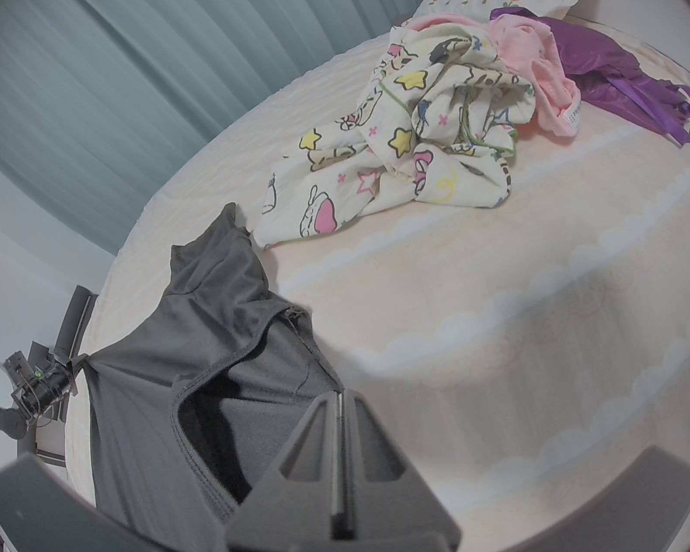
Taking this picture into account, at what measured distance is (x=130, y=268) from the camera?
0.51 meters

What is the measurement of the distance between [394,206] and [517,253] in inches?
3.62

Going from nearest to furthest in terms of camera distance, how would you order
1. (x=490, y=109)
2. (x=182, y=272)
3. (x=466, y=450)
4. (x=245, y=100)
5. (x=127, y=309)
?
(x=466, y=450) → (x=490, y=109) → (x=182, y=272) → (x=127, y=309) → (x=245, y=100)

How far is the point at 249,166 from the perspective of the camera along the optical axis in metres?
0.37

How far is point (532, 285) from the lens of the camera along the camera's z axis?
0.335 feet

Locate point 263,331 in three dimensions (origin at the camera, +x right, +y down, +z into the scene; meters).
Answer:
(-0.055, 0.038, 0.143)

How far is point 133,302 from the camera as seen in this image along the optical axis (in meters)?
0.36

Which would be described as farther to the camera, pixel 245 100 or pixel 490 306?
pixel 245 100

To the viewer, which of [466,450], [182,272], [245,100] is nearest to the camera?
[466,450]

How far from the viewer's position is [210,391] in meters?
0.14

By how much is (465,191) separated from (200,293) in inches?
9.78

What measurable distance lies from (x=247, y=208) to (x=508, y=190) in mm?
283

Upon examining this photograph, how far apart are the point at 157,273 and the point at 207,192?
199 millimetres

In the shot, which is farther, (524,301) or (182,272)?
(182,272)

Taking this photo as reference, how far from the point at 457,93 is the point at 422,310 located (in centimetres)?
15.3

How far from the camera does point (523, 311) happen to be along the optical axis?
99 millimetres

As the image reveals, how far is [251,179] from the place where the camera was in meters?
0.33

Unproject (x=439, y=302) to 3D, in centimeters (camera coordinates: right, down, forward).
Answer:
(5.3, 1.5, 12.2)

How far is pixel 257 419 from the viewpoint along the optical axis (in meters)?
0.12

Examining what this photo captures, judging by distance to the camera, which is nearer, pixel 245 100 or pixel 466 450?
pixel 466 450

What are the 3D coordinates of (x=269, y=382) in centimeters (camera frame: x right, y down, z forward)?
(-4.6, 6.5, 12.6)

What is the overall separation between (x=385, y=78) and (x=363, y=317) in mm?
187

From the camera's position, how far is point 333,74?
0.51 m
